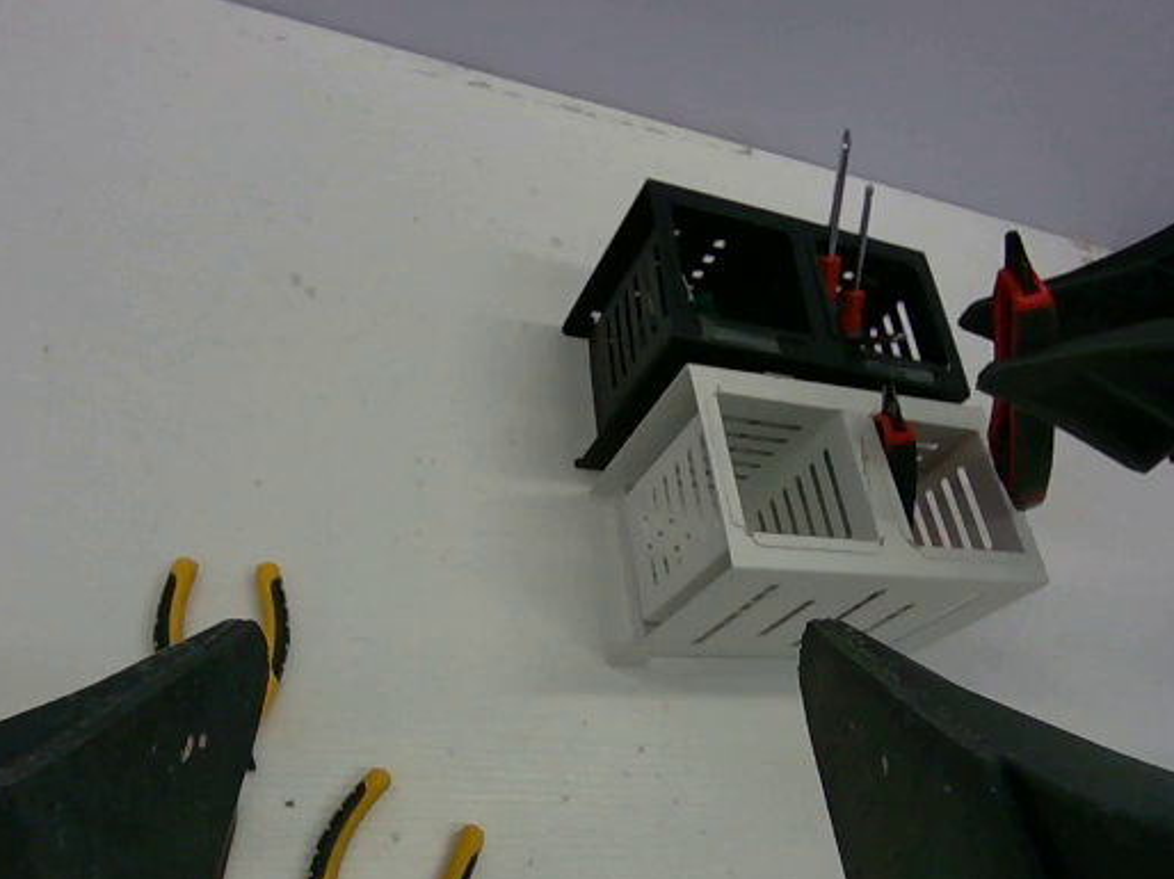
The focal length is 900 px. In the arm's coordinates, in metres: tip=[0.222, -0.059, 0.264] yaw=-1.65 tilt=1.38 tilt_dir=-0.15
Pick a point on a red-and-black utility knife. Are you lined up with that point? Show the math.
Red-and-black utility knife: at (1024, 311)
Where the gripper would land, going straight down: (330, 858)
Gap right in the picture ~ 0.214 m
Gap up in the picture ~ 0.182 m
Picture right, in the arm's axes = (cos(yaw), sin(yaw)) = (cos(-1.65), sin(-1.65)) = (-0.079, -0.997)
Picture up, in the arm's axes = (-sin(yaw), cos(yaw)) = (0.997, -0.079)
Move = gap right * picture right + gap up * picture up = 0.214 * (-0.079, -0.997) + 0.182 * (0.997, -0.079) = (0.165, -0.228) m
Target = tip + move = (0.222, -0.059) + (0.165, -0.228) = (0.387, -0.287) m
Distance to move = sqrt(0.165**2 + (-0.228)**2) = 0.281 m
Lined up (within 0.02 m)? 0.281 >= 0.02, so no
